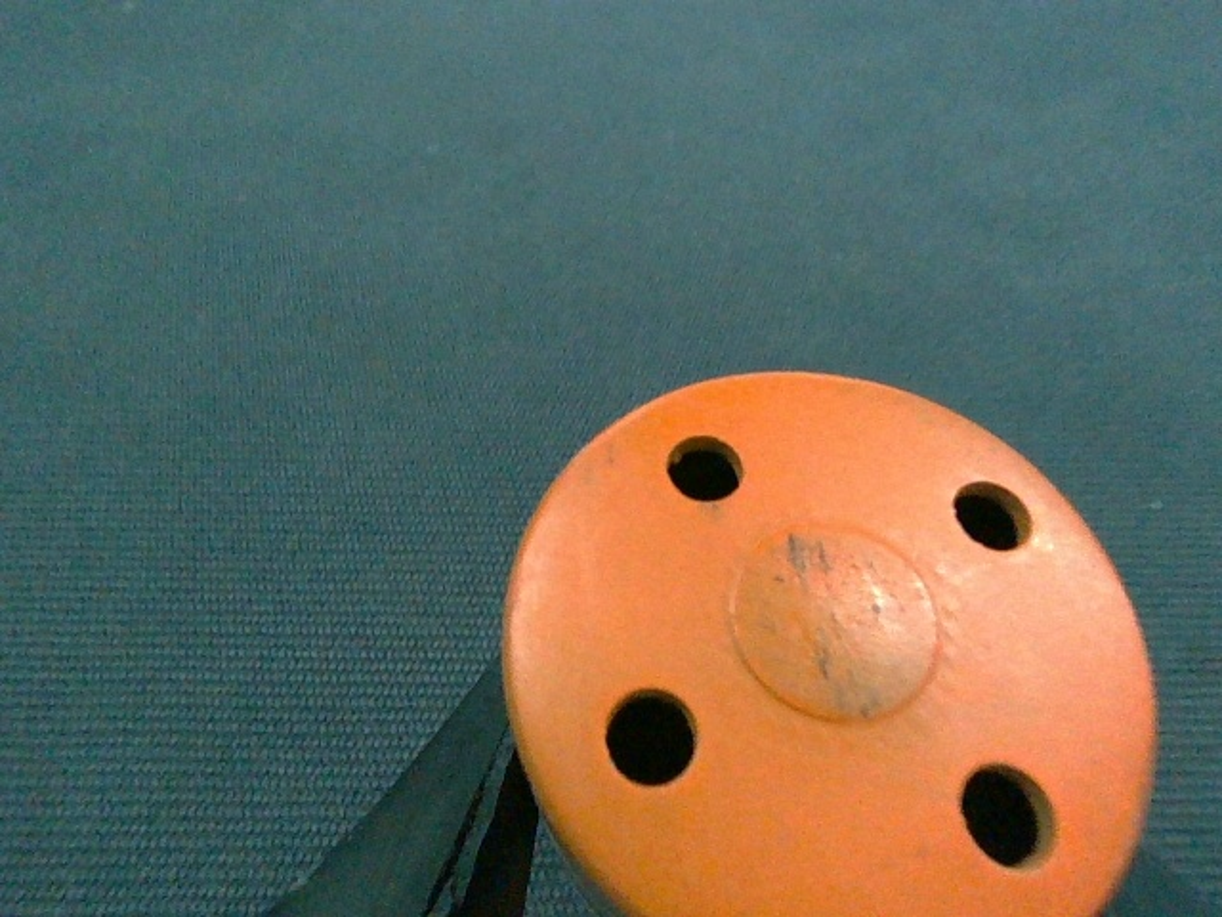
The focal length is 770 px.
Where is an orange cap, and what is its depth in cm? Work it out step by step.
Position in the image: (831, 652)
Endpoints: (505, 644), (1142, 644)
Span in pixels = 1142 − 505 = 637 px
Actual span ≈ 5.4 cm
Distance = focal length × actual span ÷ span in pixels = 770 × 5.4 ÷ 637 = 6.5 cm
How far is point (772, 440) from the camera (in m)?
0.070
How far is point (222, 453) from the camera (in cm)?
19.1
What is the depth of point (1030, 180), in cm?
28.9
